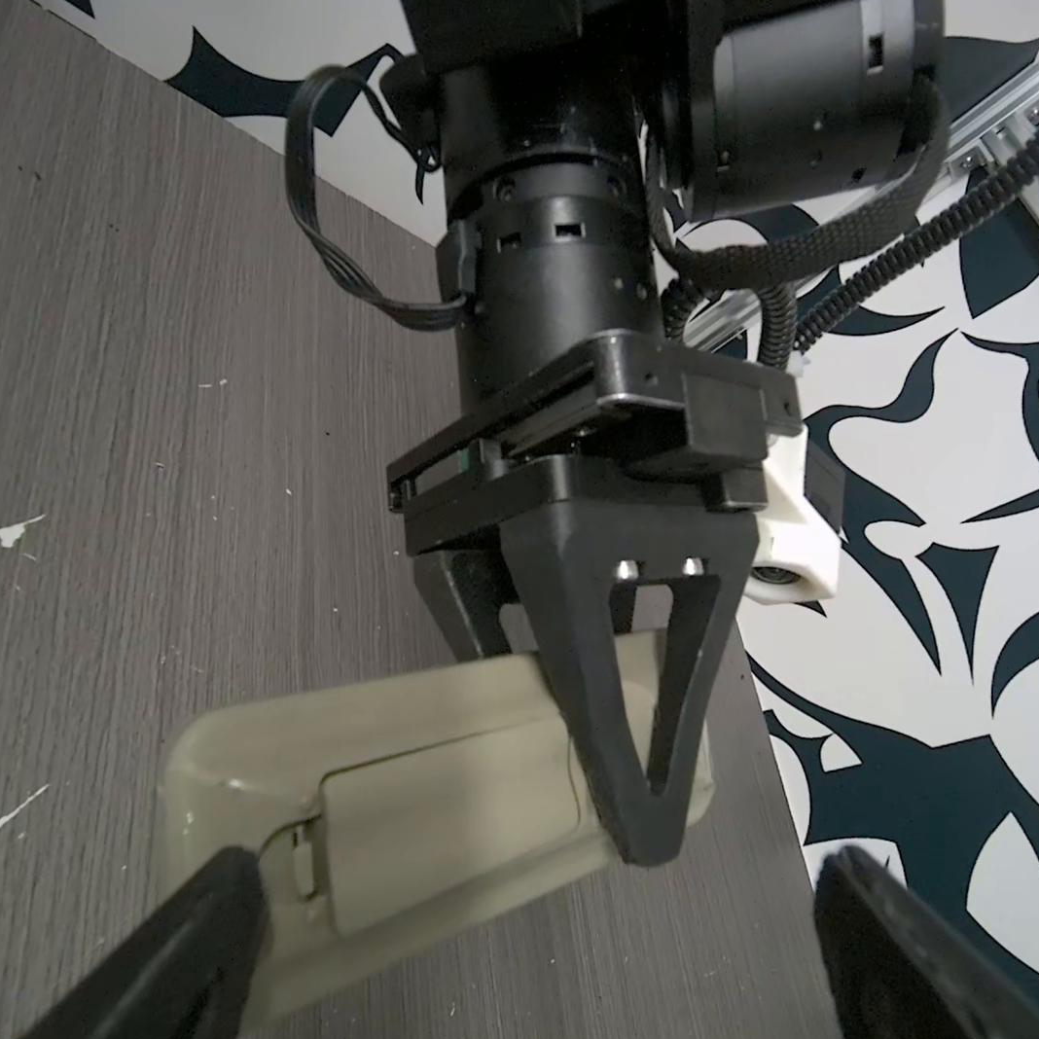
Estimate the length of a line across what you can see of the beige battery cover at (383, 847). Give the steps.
Real span ≈ 4.8 cm
Edge pixels: (313, 692), (427, 945)
Apparent span = √((427 − 313)² + (945 − 692)²) = 277 px
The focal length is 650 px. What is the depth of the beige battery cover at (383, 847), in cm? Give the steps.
Distance from the camera = focal length × real span ÷ apparent span = 650 × 4.8 ÷ 277 = 11.3 cm
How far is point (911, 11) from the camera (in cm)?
15.0
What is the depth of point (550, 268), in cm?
15.6
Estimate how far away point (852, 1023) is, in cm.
8.4
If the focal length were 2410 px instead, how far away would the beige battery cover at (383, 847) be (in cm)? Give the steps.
Distance from the camera = focal length × real span ÷ apparent span = 2410 × 4.8 ÷ 277 = 41.8 cm
